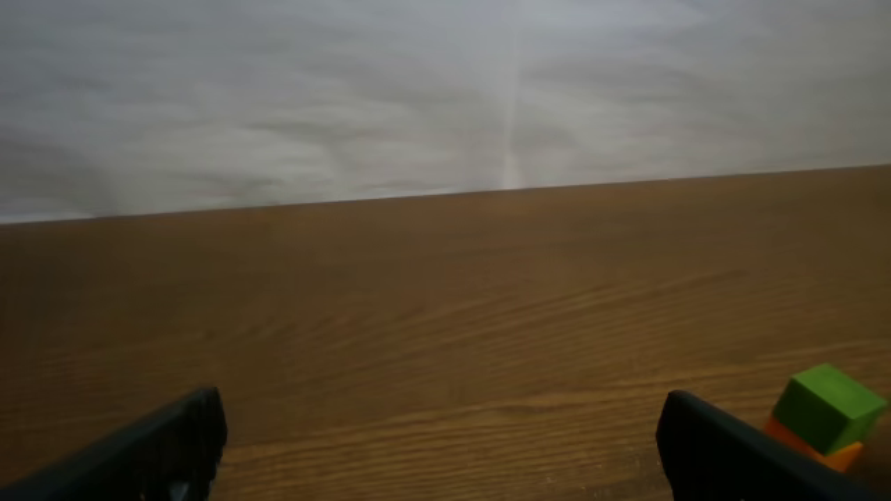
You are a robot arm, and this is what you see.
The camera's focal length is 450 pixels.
Check the distance from my fingertips to the green cube. Roughly is fine. 9 inches
